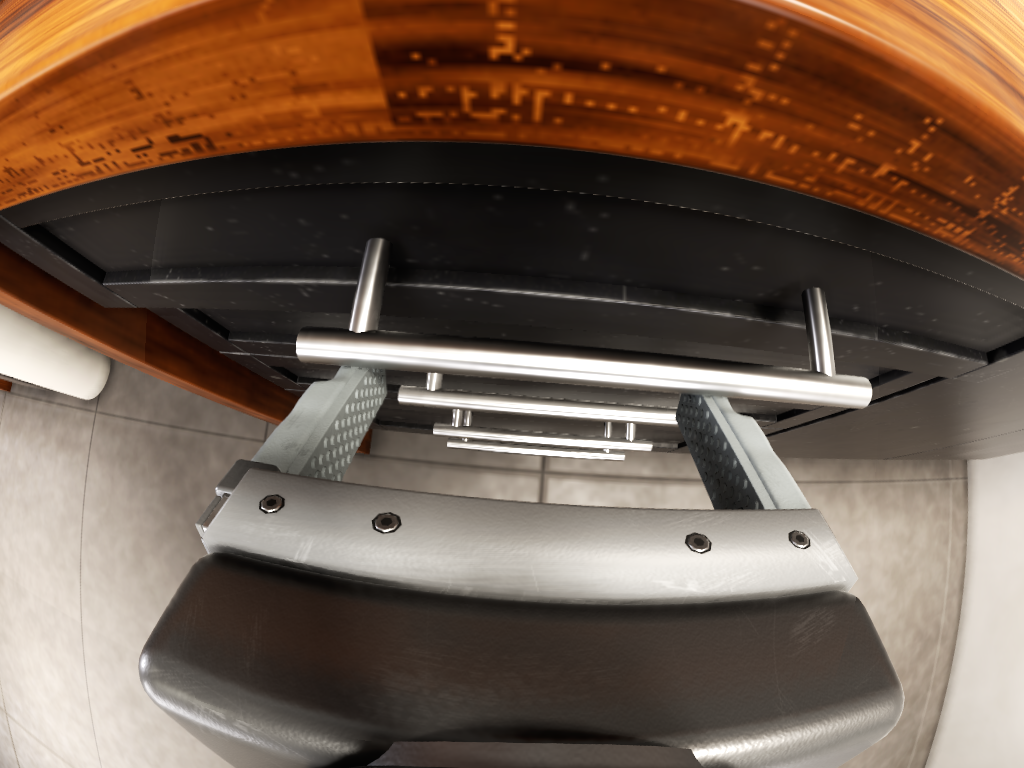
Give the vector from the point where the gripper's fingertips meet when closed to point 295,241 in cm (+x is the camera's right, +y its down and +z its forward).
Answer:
(-9.3, -5.6, 0.1)

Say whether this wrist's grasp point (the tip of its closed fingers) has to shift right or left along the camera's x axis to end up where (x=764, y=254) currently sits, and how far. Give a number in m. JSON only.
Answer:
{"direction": "right", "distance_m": 0.082}

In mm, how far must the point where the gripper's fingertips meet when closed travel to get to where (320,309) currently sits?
119

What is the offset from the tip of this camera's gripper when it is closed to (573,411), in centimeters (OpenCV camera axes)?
(2.9, 1.7, 11.3)

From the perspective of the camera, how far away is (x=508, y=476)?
2.973ft

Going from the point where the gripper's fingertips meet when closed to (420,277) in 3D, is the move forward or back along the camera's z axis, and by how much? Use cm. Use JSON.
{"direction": "forward", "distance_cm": 2.1}

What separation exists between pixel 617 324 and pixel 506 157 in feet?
0.375

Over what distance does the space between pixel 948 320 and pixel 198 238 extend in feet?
1.156

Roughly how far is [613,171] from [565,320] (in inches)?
4.04

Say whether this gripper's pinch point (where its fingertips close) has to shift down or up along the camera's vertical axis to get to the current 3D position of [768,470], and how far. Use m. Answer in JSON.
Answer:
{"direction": "down", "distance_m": 0.023}

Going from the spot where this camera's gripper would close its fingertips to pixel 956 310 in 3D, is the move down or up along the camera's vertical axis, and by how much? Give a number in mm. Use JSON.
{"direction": "up", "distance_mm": 35}

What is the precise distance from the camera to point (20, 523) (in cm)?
82.2

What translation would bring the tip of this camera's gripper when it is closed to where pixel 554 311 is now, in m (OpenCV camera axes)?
(0.010, -0.031, 0.035)

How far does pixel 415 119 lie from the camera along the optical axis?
6.7 cm

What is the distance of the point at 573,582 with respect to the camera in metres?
0.062

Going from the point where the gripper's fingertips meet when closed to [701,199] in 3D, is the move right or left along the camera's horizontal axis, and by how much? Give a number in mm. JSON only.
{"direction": "right", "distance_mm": 43}

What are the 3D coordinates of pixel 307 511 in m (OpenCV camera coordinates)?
(-0.033, 0.021, 0.070)

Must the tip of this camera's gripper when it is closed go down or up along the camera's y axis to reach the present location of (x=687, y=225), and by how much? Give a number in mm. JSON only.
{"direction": "up", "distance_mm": 51}

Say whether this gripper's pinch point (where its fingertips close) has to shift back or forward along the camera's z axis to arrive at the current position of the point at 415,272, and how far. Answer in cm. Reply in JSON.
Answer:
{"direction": "forward", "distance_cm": 2.1}

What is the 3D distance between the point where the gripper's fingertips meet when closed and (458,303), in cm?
5.7
